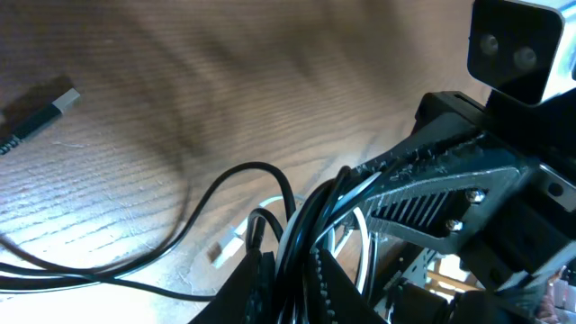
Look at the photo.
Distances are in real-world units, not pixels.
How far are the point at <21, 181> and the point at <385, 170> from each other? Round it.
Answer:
0.18 m
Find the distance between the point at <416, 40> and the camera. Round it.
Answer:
0.41 m
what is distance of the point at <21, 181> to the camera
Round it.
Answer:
0.15 m
